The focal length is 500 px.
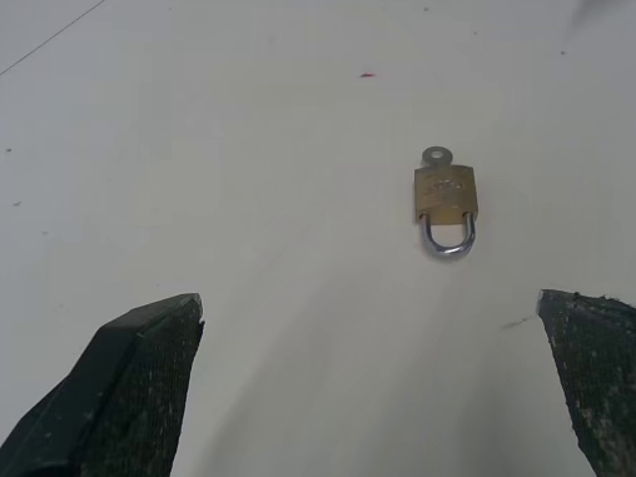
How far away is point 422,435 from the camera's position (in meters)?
0.141

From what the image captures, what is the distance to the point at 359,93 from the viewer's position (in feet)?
0.772

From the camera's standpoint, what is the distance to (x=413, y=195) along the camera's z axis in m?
0.194

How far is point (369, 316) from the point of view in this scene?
0.168m

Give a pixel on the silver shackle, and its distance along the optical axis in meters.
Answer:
(447, 238), 0.184 meters

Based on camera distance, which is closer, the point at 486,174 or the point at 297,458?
the point at 297,458

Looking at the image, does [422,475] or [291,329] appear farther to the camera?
[291,329]

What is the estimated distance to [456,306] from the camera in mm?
165

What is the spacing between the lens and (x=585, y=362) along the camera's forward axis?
8.3cm

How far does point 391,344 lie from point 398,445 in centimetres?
3.2

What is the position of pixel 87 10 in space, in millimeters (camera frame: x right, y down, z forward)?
(-153, -151, 335)

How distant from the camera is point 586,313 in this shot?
0.083 metres

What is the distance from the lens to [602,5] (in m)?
0.235

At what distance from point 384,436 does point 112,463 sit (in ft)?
0.327

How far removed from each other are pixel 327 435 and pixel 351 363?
24 mm

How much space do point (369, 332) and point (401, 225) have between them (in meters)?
0.045

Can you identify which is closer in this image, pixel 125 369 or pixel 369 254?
pixel 125 369

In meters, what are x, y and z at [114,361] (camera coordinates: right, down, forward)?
(-0.028, 0.017, 0.068)
